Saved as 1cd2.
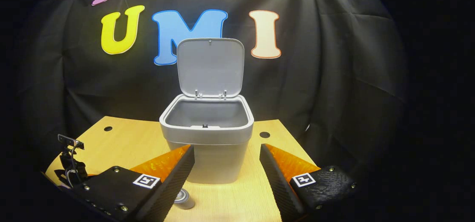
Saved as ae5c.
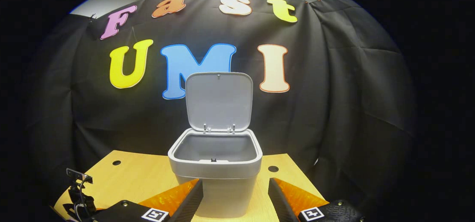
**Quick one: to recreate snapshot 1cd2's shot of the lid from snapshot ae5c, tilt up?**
No.

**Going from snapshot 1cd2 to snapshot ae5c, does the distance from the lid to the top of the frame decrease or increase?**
Increase.

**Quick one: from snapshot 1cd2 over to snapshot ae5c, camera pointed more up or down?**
Up.

